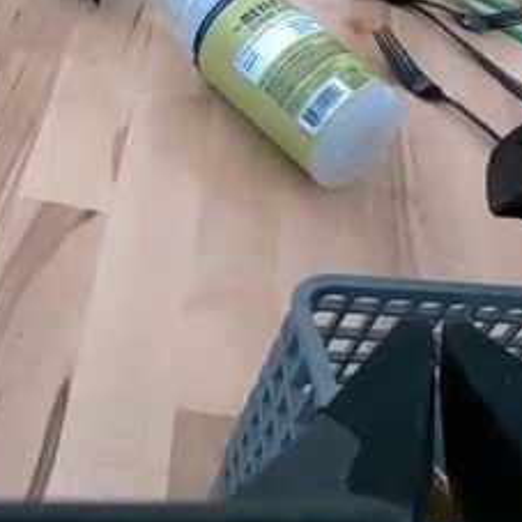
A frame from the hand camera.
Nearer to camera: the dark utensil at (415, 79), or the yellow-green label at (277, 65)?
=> yellow-green label
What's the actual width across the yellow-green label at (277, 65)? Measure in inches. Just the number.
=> 2.5
